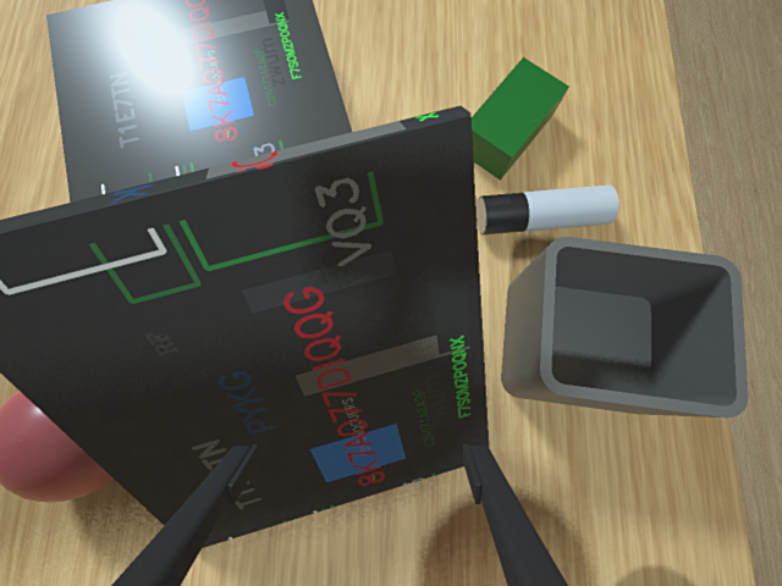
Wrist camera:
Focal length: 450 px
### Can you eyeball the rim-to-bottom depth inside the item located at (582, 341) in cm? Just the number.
5.6

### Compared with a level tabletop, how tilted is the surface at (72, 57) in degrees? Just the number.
0

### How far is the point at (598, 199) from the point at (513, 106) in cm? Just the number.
6.7

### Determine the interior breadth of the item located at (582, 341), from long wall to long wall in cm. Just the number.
5.6

